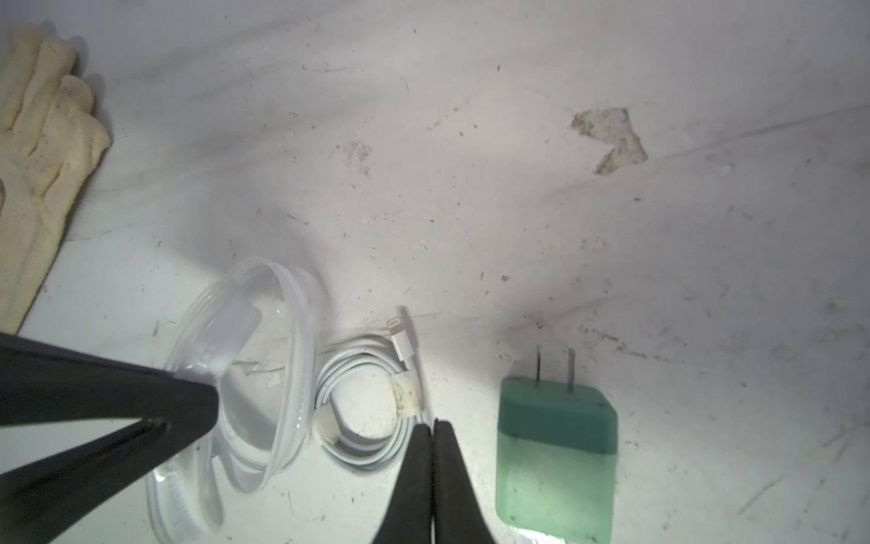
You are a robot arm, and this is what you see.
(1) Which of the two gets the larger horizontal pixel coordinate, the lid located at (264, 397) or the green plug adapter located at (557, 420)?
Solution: the green plug adapter
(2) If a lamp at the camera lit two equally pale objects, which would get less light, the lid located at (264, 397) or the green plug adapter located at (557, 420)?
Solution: the lid
